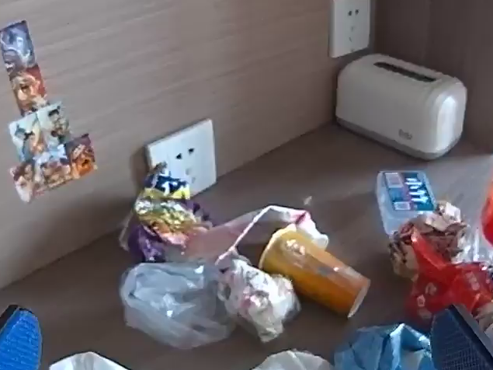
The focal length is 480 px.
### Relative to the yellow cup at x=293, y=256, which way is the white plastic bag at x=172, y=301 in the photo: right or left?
Left

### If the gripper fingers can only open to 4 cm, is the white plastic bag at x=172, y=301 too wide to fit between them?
Yes

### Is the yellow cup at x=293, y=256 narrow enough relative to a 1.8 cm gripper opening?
No

